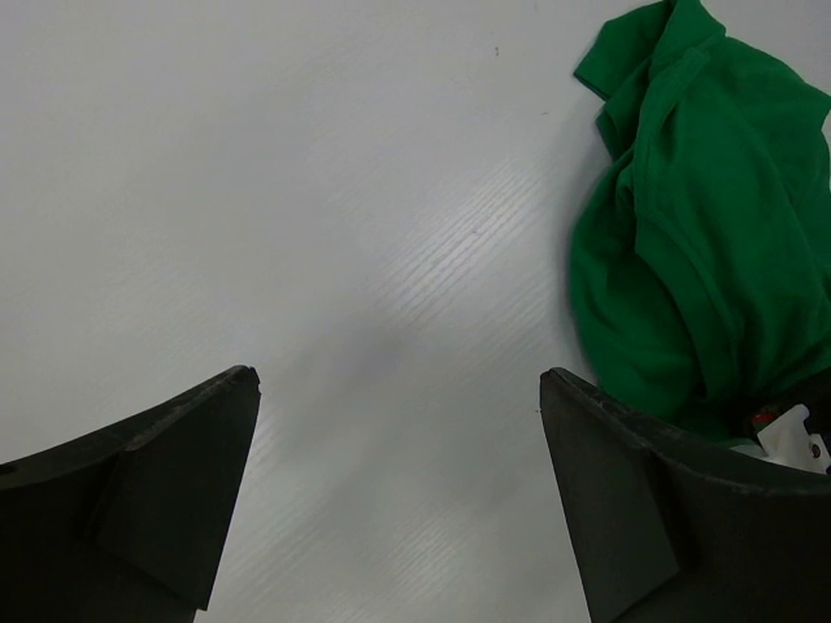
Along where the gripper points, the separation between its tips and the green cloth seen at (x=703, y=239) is 13.7cm.
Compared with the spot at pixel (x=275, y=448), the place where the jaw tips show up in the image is higher.
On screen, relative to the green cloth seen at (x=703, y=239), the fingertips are lower.
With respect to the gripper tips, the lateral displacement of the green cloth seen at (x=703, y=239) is 17.0cm right.
